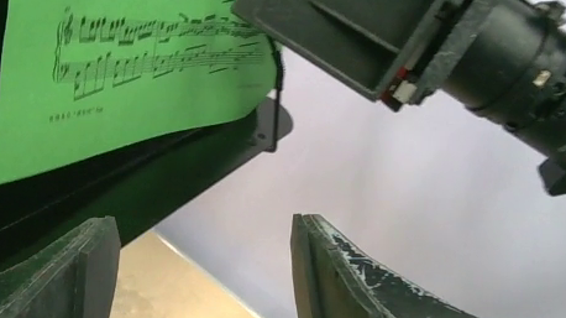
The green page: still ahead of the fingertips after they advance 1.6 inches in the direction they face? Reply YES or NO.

YES

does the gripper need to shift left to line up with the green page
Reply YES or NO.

YES

